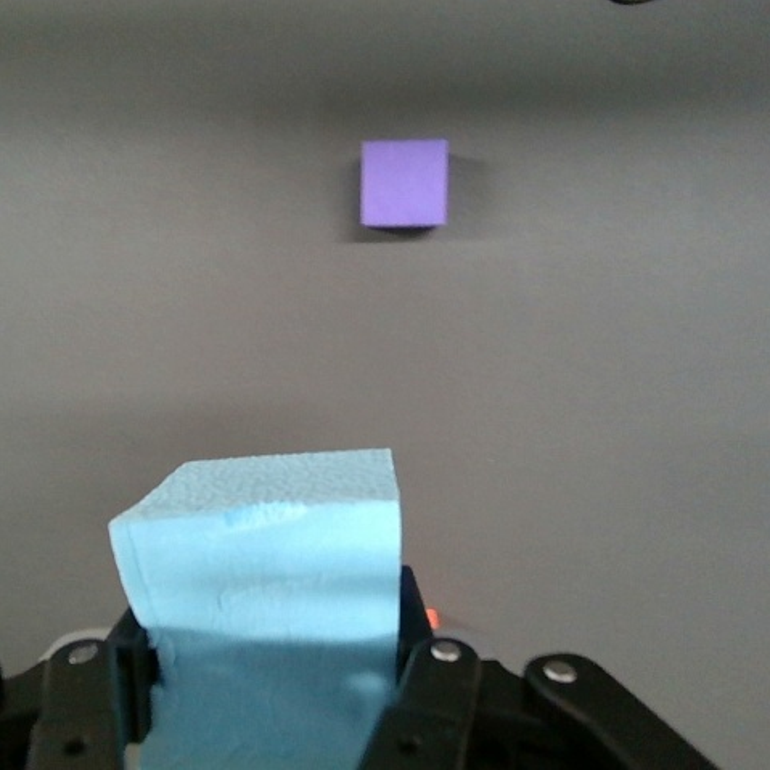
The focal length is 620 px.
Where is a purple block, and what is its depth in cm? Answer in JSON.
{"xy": [405, 174], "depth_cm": 45.7}
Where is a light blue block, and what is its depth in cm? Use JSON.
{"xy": [259, 561], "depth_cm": 11.9}
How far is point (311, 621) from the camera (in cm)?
12.2
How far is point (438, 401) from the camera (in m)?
0.543
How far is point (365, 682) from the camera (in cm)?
12.3
